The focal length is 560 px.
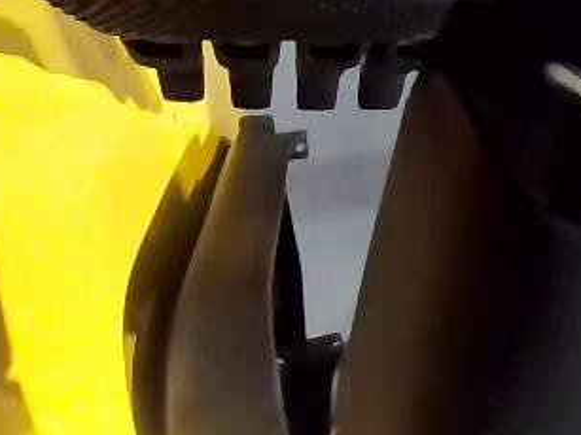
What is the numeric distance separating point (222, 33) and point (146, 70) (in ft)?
0.338

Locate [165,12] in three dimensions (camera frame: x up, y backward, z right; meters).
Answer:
(0.024, -0.065, -0.015)

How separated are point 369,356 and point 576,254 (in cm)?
3.1

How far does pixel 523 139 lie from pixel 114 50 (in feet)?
0.437

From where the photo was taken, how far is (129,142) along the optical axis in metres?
0.154

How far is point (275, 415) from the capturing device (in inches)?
5.87

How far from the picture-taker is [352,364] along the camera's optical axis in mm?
78

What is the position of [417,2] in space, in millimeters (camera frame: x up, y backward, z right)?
(23, -60, 13)

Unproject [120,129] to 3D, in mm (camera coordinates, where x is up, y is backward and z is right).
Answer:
(24, -151, -46)

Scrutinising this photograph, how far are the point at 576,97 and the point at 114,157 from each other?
4.86 inches

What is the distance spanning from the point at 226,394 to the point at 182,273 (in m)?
0.035

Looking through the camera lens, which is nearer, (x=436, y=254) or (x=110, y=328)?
(x=436, y=254)

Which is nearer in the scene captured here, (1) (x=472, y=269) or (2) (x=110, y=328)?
(1) (x=472, y=269)

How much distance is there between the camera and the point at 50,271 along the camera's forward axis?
12.8 centimetres

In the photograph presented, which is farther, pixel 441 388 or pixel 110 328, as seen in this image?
pixel 110 328

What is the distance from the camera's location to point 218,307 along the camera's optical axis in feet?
0.494

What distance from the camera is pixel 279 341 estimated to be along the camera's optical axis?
17.8cm

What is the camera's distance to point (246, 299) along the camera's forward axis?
0.492 ft

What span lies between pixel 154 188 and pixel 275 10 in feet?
0.356

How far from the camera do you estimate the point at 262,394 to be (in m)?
0.148

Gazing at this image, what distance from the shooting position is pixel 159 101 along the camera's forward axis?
0.170m
